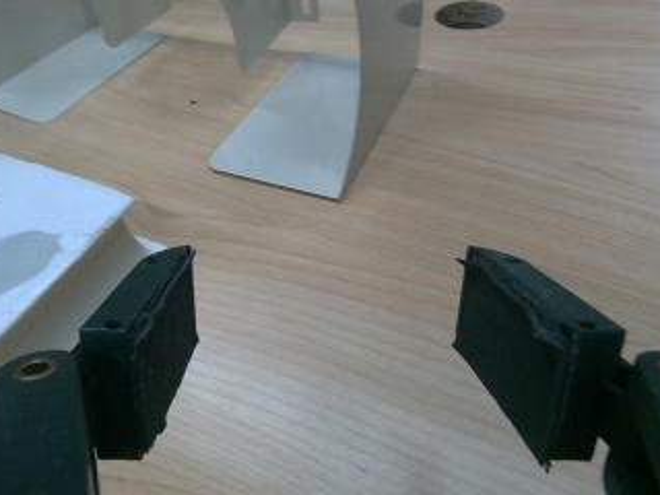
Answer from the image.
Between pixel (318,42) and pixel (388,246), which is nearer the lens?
pixel (388,246)

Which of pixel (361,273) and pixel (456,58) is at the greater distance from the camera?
pixel (456,58)

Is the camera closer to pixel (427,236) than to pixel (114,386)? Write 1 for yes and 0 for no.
0

